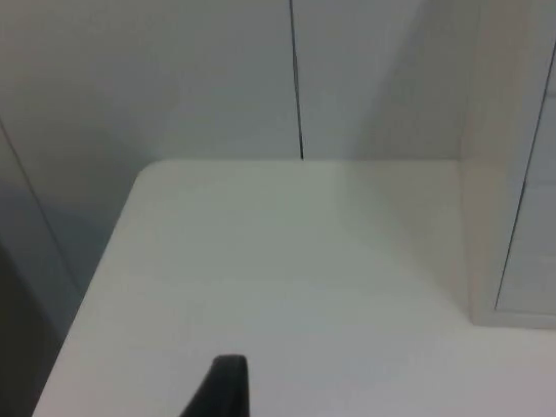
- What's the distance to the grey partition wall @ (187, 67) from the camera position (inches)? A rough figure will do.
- 29 in
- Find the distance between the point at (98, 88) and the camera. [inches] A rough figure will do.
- 30 in
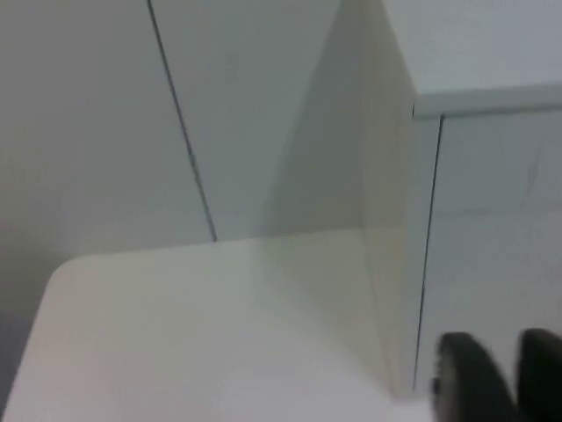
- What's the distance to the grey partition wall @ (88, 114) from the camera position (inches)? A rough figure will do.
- 23 in
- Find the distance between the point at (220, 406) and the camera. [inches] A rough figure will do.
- 4 in
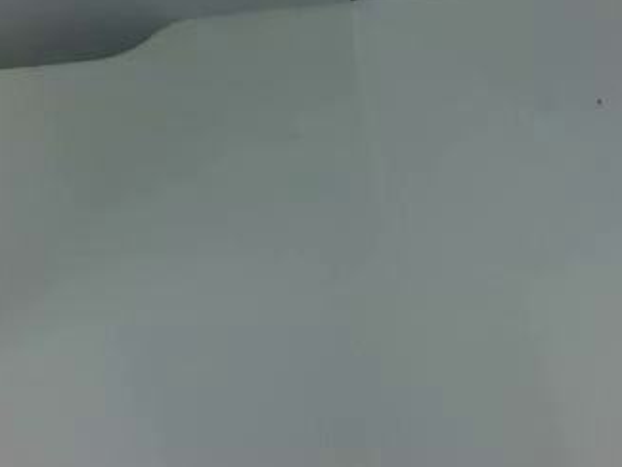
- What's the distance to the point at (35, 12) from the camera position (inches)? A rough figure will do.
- 29 in
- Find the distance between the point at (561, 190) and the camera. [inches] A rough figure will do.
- 26 in
